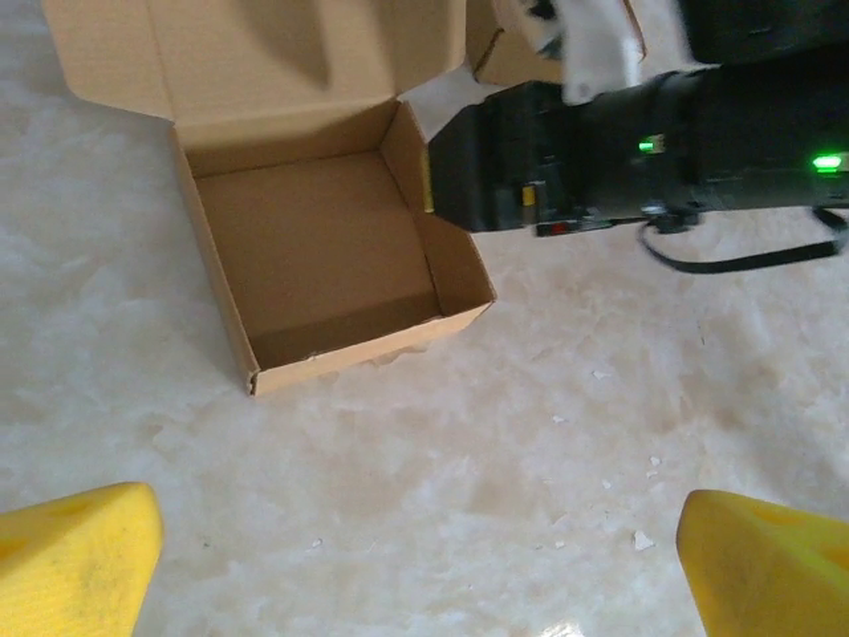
> Check whether the end effector's approach axis comes within 3 cm of the box seen at <319, 246>. Answer yes or no.
no
> The box seen at <319, 246> — depth (centimetres)?
around 35.1 cm
